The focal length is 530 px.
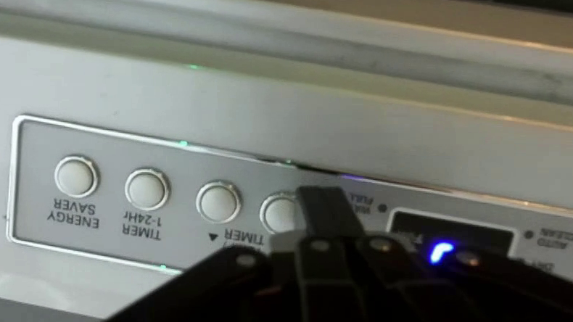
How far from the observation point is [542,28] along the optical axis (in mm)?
193

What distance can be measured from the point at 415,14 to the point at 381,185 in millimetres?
59

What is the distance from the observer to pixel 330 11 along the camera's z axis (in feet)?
0.586

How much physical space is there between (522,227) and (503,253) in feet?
0.036

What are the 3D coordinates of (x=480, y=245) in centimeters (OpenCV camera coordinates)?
(6.5, 2.9, 19.0)

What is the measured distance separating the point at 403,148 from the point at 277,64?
0.165 feet

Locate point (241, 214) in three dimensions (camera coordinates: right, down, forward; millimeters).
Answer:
(-16, 19, 186)

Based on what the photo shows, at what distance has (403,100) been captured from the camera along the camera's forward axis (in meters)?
0.178

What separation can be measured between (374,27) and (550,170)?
7.3 cm

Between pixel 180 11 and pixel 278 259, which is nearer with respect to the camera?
pixel 278 259

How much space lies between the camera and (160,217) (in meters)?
0.186

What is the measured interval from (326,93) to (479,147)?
0.052 metres

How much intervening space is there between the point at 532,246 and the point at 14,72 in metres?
0.186

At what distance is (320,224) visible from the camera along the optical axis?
0.143 metres

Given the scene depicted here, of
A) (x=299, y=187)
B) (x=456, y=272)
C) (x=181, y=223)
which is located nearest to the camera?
(x=456, y=272)

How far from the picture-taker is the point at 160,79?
0.175 metres

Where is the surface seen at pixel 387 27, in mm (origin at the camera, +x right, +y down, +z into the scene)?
(33, -44, 179)

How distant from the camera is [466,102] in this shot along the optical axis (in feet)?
0.597

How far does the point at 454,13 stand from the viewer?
193 millimetres

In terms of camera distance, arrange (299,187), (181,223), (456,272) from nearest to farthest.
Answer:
(456,272) < (299,187) < (181,223)

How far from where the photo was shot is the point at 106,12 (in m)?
0.183

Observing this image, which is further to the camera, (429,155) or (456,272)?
(429,155)

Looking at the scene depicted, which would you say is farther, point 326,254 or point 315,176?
point 315,176
